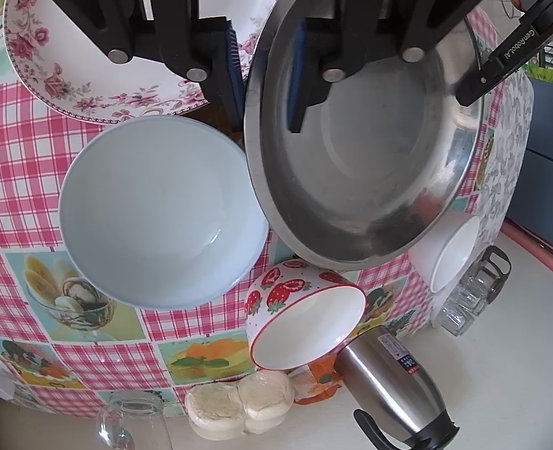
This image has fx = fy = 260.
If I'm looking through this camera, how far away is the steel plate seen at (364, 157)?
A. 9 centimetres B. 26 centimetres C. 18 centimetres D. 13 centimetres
C. 18 centimetres
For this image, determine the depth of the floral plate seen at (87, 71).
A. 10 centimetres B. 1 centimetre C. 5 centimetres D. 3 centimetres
A. 10 centimetres
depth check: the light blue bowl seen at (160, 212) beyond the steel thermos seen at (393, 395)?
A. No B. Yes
A. No
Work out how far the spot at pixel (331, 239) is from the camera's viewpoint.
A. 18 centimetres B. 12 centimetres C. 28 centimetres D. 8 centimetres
A. 18 centimetres
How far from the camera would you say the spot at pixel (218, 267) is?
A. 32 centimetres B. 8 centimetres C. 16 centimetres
C. 16 centimetres
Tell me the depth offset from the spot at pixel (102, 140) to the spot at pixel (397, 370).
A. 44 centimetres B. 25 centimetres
B. 25 centimetres
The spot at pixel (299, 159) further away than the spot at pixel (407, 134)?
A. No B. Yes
A. No
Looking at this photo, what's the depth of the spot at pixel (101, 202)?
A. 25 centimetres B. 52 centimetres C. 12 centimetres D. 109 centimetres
C. 12 centimetres
